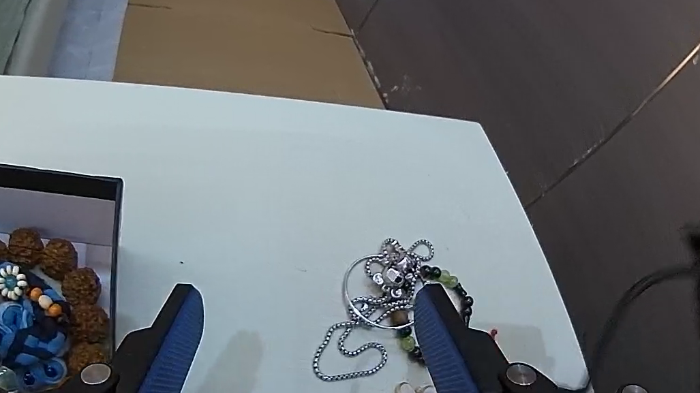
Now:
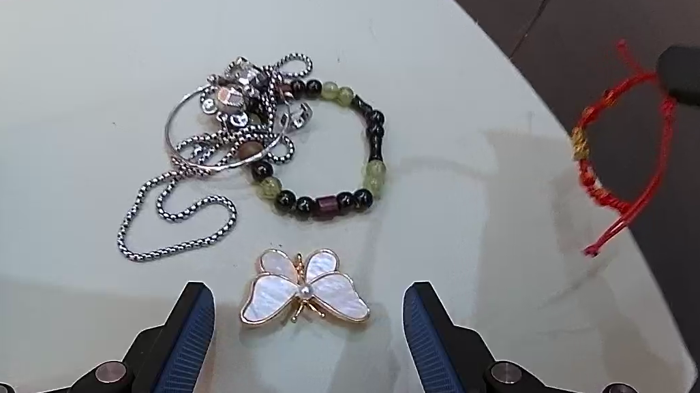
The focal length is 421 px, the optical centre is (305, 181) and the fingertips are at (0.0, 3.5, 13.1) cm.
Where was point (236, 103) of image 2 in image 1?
[397, 282]
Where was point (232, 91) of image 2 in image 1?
[393, 270]
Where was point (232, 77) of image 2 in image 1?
[393, 259]
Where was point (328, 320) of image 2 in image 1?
out of view
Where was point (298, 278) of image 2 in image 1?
out of view
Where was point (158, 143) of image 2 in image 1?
[338, 296]
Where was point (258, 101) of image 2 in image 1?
[409, 282]
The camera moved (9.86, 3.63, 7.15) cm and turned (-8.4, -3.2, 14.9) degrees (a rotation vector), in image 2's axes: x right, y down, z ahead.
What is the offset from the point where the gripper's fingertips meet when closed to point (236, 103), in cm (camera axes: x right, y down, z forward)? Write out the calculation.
Same point in image 1: (397, 282)
Lens distortion: small
Without the rotation = (397, 282) rotated by (8.4, 3.2, -14.9) degrees = (435, 190)
Shift in x = 435 - 236 = 199 px
Pixels from centre = 435 - 305 = 130 px
Depth = (focal length · move right - pixels from centre · move ahead) / shift = (421 · 9.86 - 130 · 7.15) / 199 = (4151.06 - 929.5) / 199 = 3221.56 / 199 = 16.2 cm
Right of the camera = (x - centre x) · depth / focal length = (236 - 305) · 16.2 / 421 = -2.7 cm
Down from the camera = (y - centre y) · depth / focal length = (103 - 181) · 16.2 / 421 = -3.0 cm
Offset = (right, down, depth) - fingertips = (-2.7, -3.0, 16.2) - (0.0, 3.5, 13.1) = (-2.7, -6.5, 3.1) cm
If I closed now, would that point be between the fingertips? no
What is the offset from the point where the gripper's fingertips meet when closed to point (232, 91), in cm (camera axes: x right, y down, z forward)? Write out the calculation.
Same point in image 1: (393, 270)
Lens distortion: small
Without the rotation = (393, 270) rotated by (8.4, 3.2, -14.9) degrees = (428, 180)
Shift in x = 428 - 232 = 196 px
Pixels from centre = 428 - 305 = 123 px
Depth = (focal length · move right - pixels from centre · move ahead) / shift = (421 · 9.86 - 123 · 7.15) / 196 = (4151.06 - 879.45) / 196 = 3271.61 / 196 = 16.7 cm
Right of the camera ≈ -3.0 cm
Down from the camera ≈ -3.7 cm
Offset = (right, down, depth) - fingertips = (-3.0, -3.7, 16.7) - (0.0, 3.5, 13.1) = (-3.0, -7.2, 3.6) cm
If I closed now, would that point be between the fingertips? no
